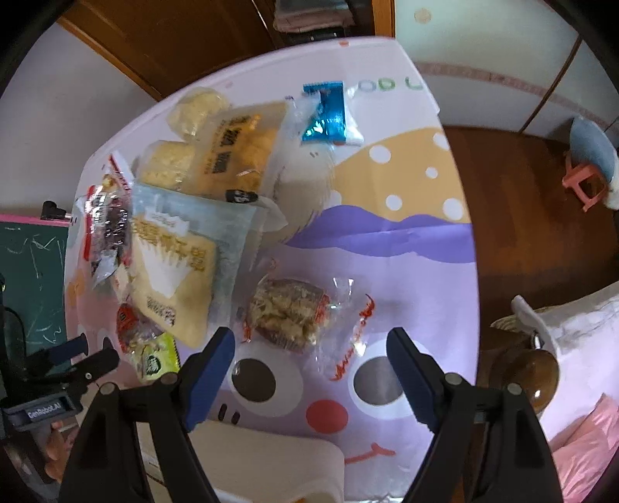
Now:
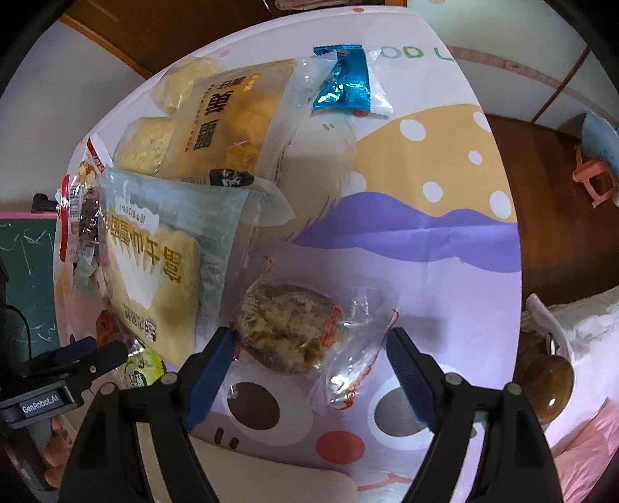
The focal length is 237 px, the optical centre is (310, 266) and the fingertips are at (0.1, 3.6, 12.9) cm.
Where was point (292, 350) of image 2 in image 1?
[294, 326]
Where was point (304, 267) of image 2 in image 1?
[296, 263]
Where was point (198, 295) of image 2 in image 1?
[212, 287]
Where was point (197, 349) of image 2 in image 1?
[207, 337]
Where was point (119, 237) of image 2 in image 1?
[147, 239]
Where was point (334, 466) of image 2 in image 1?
[322, 435]
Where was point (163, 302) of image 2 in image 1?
[185, 291]
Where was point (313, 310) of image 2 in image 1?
[308, 296]
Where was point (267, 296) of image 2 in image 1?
[273, 286]
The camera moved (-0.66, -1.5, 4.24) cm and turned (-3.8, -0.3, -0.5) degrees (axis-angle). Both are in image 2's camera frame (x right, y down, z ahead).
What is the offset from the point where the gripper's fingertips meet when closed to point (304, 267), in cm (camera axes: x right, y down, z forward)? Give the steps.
In image 1: (296, 263)
Lens distortion: small
Without the rotation = (296, 263) rotated by (3.8, 0.3, 0.5) degrees = (297, 247)
Shift in y = 247 - 267 = -20 px
Pixels from centre = 247 - 266 = -19 px
Depth = (focal length * move down - pixels from centre * move ahead) / shift = (237 * (-1.5) - (-19) * 4.24) / (-20) = (-355.5 - (-80.56)) / (-20) = -274.94 / (-20) = 13.7 cm
Right of the camera = (x - centre x) * depth / focal length = (304 - 310) * 13.7 / 237 = -0.3 cm
Down from the camera = (y - centre y) * depth / focal length = (267 - 266) * 13.7 / 237 = 0.1 cm
From the fingertips = (right, down, depth) - fingertips = (-0.3, 0.1, 13.7) - (0.1, 3.6, 12.9) = (-0.4, -3.5, 0.8) cm
Between the fingers? no
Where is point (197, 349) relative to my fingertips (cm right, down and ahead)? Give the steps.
In image 1: (207, 337)
Lens distortion: too large to triangulate
Depth by eye ~ 13.7 cm
Right of the camera ~ -7.4 cm
Down from the camera ~ 5.5 cm
From the fingertips = (right, down, depth) - fingertips = (-7.4, 5.5, 13.7) - (0.1, 3.6, 12.9) = (-7.5, 1.9, 0.8) cm
Between the fingers? no
